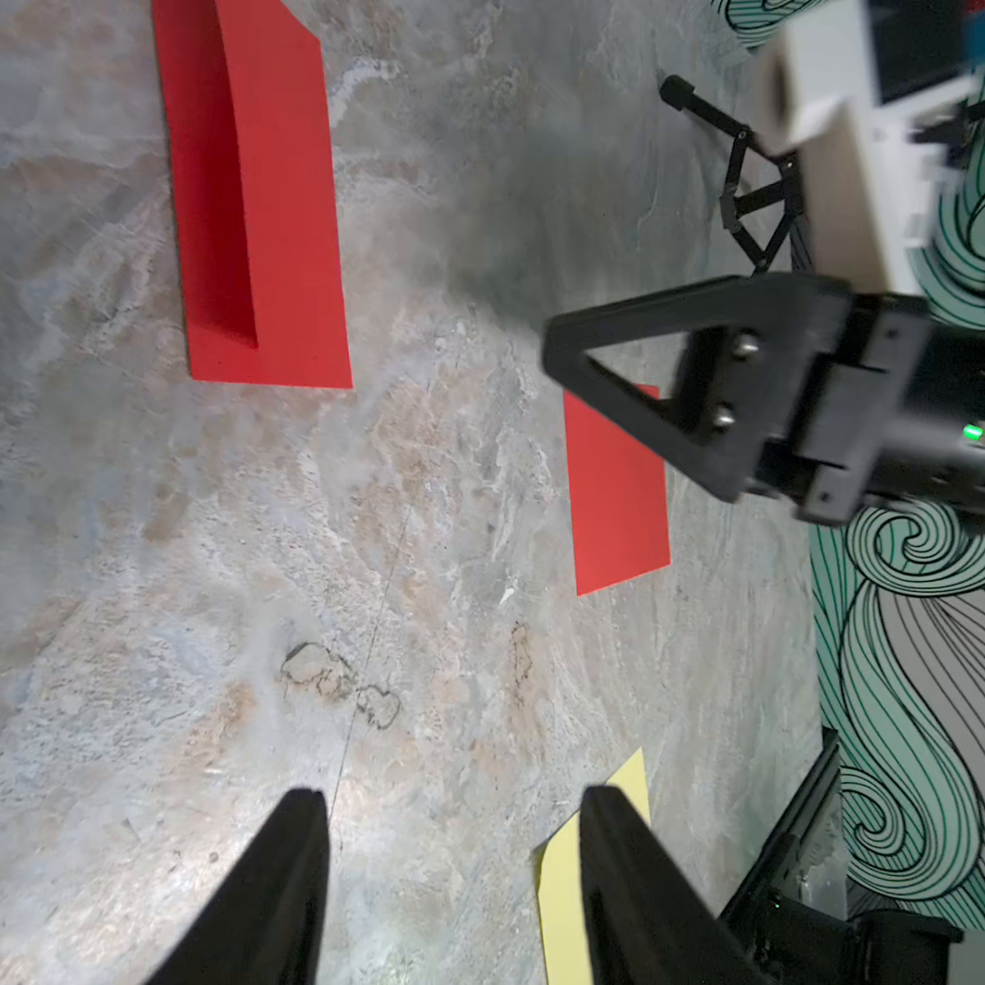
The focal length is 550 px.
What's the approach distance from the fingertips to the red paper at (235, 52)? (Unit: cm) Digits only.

17

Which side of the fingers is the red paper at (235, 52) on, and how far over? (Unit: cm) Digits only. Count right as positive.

-7

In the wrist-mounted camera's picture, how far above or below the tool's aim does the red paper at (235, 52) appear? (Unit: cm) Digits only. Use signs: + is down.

-13

